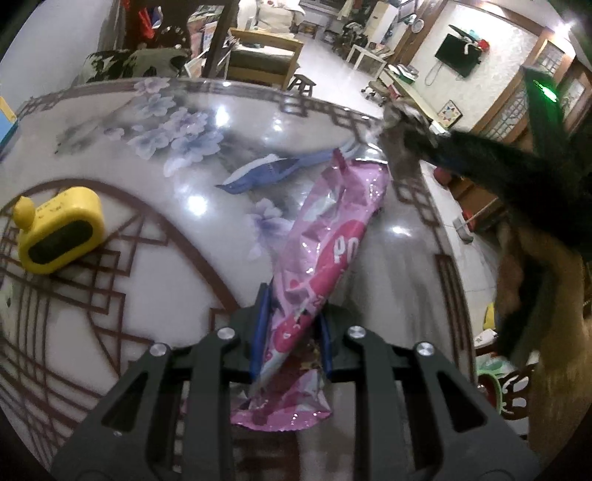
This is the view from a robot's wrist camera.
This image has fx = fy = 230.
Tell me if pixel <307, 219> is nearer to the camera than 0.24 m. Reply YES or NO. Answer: YES.
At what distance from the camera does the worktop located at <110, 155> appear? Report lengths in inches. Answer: 7 in.
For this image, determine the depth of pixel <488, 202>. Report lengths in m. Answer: 1.55 m.
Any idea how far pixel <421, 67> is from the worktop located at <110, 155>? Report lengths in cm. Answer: 390 cm.
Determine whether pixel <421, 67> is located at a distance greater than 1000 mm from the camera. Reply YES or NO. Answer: YES.
